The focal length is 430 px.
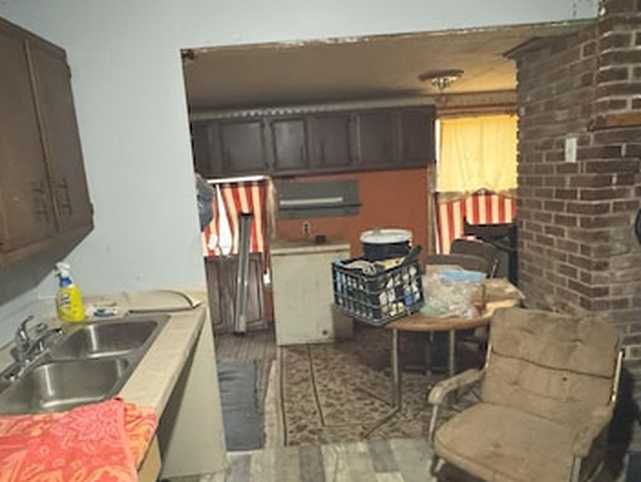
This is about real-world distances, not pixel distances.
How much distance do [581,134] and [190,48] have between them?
2005 millimetres

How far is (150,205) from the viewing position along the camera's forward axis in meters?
2.22

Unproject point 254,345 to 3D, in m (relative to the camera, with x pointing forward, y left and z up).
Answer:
(4.46, 0.70, -1.10)

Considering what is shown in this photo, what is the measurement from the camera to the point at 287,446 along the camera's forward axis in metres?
2.67

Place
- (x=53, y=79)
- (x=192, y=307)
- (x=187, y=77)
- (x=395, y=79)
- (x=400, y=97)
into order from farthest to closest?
(x=400, y=97) > (x=395, y=79) > (x=187, y=77) > (x=192, y=307) > (x=53, y=79)

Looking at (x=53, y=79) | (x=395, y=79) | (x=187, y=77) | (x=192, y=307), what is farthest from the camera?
(x=395, y=79)

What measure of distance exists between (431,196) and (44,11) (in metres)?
4.21

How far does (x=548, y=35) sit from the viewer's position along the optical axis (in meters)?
2.40

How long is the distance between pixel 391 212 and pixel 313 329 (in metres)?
1.76

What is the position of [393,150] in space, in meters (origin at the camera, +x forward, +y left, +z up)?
(4.93, -0.80, 1.01)

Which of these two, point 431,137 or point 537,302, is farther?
point 431,137

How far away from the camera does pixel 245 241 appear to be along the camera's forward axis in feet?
15.8

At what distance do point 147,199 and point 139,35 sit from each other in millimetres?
790

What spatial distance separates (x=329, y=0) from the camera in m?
2.09

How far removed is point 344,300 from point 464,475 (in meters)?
1.17

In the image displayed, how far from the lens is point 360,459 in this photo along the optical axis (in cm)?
252

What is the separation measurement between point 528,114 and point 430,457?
2154 millimetres

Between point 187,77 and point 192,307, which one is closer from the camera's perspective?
point 192,307

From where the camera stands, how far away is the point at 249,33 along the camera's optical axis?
210 cm

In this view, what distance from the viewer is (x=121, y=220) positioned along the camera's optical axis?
2227 millimetres

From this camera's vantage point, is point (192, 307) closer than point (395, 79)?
Yes

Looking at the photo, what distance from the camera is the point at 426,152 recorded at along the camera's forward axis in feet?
16.3

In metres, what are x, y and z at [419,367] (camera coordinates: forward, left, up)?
(3.56, -0.79, -1.04)
